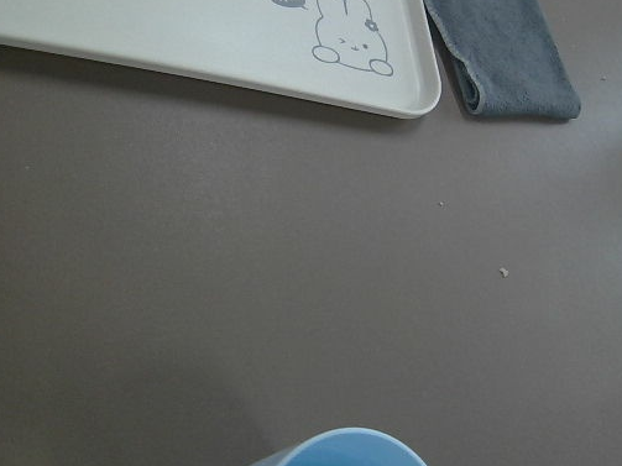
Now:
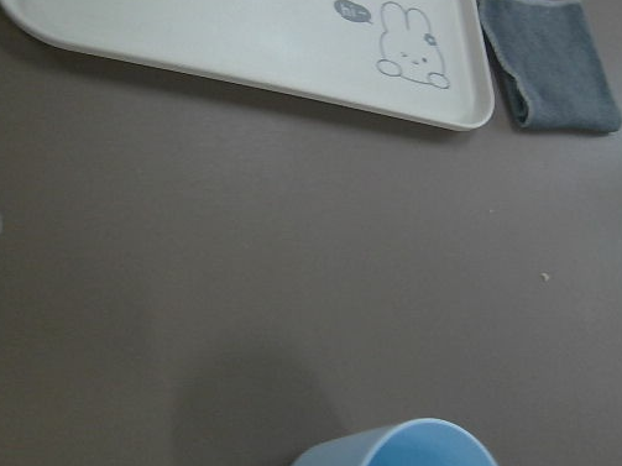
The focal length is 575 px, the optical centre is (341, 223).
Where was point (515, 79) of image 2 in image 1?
[464, 65]
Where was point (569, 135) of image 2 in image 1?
[525, 123]
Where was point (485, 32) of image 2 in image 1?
[431, 17]
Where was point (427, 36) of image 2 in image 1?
[368, 22]
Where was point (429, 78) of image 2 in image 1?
[371, 65]
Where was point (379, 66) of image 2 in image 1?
[314, 52]
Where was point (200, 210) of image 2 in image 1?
[106, 208]
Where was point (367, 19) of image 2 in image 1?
[301, 4]
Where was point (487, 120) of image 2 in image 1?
[434, 107]
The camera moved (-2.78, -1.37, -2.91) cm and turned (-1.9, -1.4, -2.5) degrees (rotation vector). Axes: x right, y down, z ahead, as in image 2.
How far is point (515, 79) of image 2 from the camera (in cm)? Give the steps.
In image 1: (464, 65)
Lens distortion: small
Corrected for the turn = (464, 65) rotated by (1.9, 1.4, 2.5) degrees = (487, 49)
Shift in y = 49 − 79 = -30 px
Pixels from centre = 49 − 223 = -174 px
Depth = (focal length × move down − pixels from centre × move ahead) ÷ shift = (575 × (-1.37) − (-174) × (-2.91)) ÷ (-30) = (-787.75 − 506.34) ÷ (-30) = -1294.09 ÷ (-30) = 43.1 cm
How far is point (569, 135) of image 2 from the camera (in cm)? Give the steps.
In image 1: (525, 123)
Lens distortion: small
Corrected for the turn = (525, 123) rotated by (1.9, 1.4, 2.5) degrees = (546, 111)
Shift in y = 111 − 135 = -24 px
Pixels from centre = 111 − 223 = -112 px
Depth = (focal length × move down − pixels from centre × move ahead) ÷ shift = (575 × (-1.37) − (-112) × (-2.91)) ÷ (-24) = (-787.75 − 325.92) ÷ (-24) = -1113.67 ÷ (-24) = 46.4 cm
